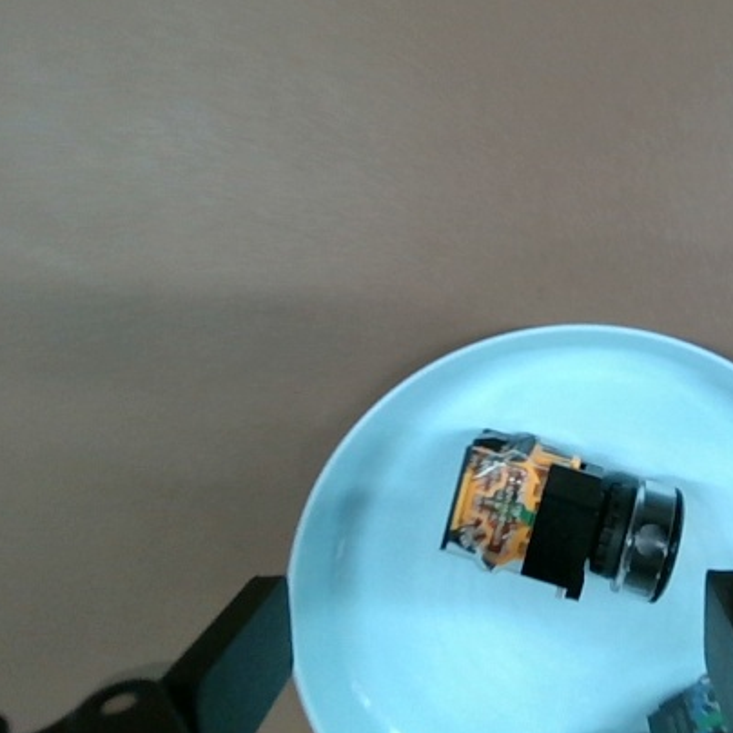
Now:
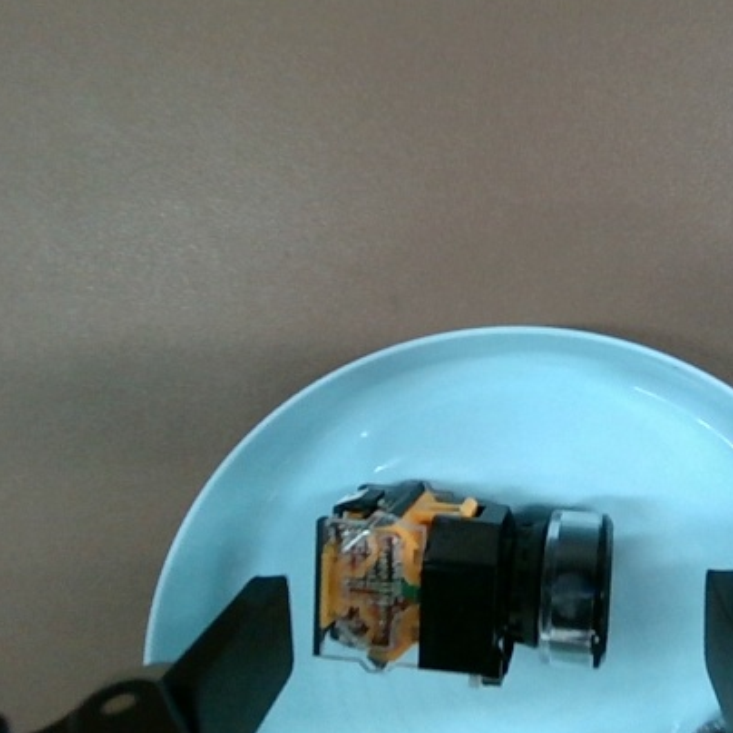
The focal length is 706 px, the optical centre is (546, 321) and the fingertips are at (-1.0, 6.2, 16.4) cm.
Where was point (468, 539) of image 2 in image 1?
[577, 485]
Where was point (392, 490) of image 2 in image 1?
[512, 438]
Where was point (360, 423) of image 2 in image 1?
[494, 381]
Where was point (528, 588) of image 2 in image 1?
[618, 530]
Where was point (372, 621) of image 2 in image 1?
[491, 532]
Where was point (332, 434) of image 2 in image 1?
[471, 386]
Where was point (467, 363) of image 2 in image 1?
[588, 351]
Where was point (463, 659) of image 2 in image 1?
[556, 574]
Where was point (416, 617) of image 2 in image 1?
[526, 536]
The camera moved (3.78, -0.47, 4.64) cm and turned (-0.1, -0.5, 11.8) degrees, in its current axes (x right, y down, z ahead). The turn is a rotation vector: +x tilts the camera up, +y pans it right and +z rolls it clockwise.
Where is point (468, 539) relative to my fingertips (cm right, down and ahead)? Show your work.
Same point in image 1: (577, 485)
Lens distortion: small
Corrected for the turn = (577, 485) rotated by (0.1, 0.5, -11.8) degrees = (616, 473)
Shift in x = 616 − 468 = 148 px
Pixels from centre = 616 − 546 = 70 px
Depth = (focal length × move right − pixels from centre × move ahead) ÷ shift = (706 × 3.78 − 70 × 4.64) ÷ 148 = (2668.68 − 324.8) ÷ 148 = 2343.88 ÷ 148 = 15.8 cm
Right of the camera = (x − centre x) × depth ÷ focal length = (468 − 546) × 15.8 ÷ 706 = -1.7 cm
Down from the camera = (y − centre y) × depth ÷ focal length = (539 − 321) × 15.8 ÷ 706 = 4.9 cm
Offset = (right, down, depth) − fingertips = (-1.7, 4.9, 15.8) − (-1.0, 6.2, 16.4) = (-0.7, -1.3, -0.6) cm
Is that point where the fingertips would close? maybe
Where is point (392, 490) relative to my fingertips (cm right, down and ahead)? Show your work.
Same point in image 1: (512, 438)
Lens distortion: small
Corrected for the turn = (512, 438) rotated by (0.1, 0.5, -11.8) degrees = (543, 441)
Shift in x = 543 − 392 = 151 px
Pixels from centre = 543 − 546 = -3 px
Depth = (focal length × move right − pixels from centre × move ahead) ÷ shift = (706 × 3.78 − (-3) × 4.64) ÷ 151 = (2668.68 − (-13.92)) ÷ 151 = 2682.6 ÷ 151 = 17.8 cm
Right of the camera = (x − centre x) × depth ÷ focal length = (392 − 546) × 17.8 ÷ 706 = -3.9 cm
Down from the camera = (y − centre y) × depth ÷ focal length = (490 − 321) × 17.8 ÷ 706 = 4.3 cm
Offset = (right, down, depth) − fingertips = (-3.9, 4.3, 17.8) − (-1.0, 6.2, 16.4) = (-2.9, -1.9, 1.4) cm
Is that point where the fingertips would close? no
